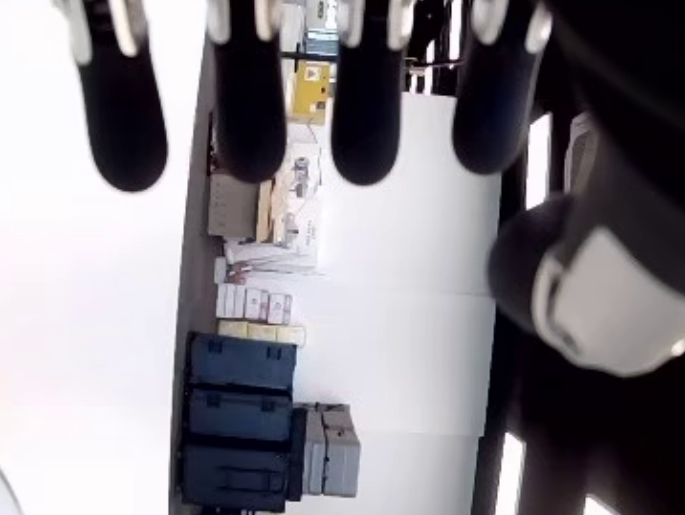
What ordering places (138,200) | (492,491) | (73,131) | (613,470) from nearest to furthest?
1. (73,131)
2. (138,200)
3. (613,470)
4. (492,491)

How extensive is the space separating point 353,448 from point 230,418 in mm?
635

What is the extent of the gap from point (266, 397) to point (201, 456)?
42.5 centimetres

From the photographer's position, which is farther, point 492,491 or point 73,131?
point 492,491

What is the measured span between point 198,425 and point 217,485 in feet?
0.99

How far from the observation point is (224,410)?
147.44 inches

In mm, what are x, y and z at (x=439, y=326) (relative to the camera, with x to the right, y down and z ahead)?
(547, 390, 4543)

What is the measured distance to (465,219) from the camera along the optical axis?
456.5cm

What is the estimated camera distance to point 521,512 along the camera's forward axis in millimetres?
4077

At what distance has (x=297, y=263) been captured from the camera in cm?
446.5

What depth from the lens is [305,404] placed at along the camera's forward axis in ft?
14.44

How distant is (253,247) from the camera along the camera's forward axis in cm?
446.0

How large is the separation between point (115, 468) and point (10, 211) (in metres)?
0.23

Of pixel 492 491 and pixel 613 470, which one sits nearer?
pixel 613 470

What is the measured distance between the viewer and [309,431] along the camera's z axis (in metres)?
3.96

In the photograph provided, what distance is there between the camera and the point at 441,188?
4.55m

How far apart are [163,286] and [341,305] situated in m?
3.91

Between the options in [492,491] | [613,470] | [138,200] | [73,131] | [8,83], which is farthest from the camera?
[492,491]

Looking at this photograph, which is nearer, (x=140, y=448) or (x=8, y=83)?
(x=8, y=83)

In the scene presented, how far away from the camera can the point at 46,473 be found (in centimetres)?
31.4

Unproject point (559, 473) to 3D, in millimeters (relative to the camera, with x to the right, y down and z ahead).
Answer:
(1087, 1084, 3824)

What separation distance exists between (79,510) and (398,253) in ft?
13.76

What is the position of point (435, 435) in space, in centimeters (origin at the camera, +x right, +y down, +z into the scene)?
(52.9, 101.9, 451.7)
